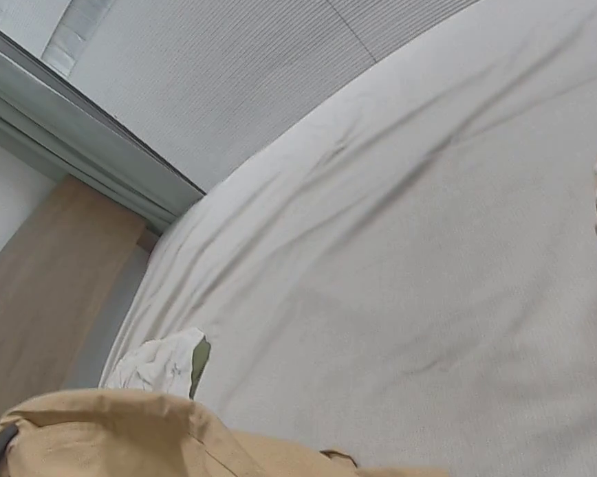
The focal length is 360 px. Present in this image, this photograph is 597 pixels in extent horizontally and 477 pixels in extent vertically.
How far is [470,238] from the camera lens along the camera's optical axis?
34.0cm

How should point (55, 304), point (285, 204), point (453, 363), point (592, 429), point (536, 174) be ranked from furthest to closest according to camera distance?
point (55, 304)
point (285, 204)
point (536, 174)
point (453, 363)
point (592, 429)

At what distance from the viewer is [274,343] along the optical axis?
456mm

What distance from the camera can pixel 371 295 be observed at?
1.262 feet

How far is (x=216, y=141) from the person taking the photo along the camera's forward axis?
136.3cm

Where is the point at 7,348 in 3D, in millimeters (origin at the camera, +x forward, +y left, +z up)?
(836, 856, -265)

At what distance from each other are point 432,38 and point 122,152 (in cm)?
107.8

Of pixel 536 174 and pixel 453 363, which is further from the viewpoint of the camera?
pixel 536 174

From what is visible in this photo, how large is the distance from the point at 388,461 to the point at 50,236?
1332 mm

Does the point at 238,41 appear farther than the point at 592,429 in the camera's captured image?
Yes

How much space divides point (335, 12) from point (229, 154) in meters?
0.625

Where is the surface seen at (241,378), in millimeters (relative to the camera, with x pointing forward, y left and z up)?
(459, 80, -188)

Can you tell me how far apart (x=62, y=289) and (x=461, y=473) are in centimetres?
126.0

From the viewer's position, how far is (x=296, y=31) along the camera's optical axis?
3.648 feet

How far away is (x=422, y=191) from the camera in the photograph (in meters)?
0.446

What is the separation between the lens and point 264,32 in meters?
1.123

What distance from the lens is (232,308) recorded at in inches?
23.77

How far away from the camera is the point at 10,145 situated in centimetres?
124.3

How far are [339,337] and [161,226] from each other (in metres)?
1.299

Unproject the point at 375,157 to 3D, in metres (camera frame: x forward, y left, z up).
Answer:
(0.598, -0.125, 0.137)

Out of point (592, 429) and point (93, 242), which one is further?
point (93, 242)

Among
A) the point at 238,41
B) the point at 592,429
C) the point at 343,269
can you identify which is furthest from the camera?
the point at 238,41

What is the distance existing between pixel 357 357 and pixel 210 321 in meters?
0.374
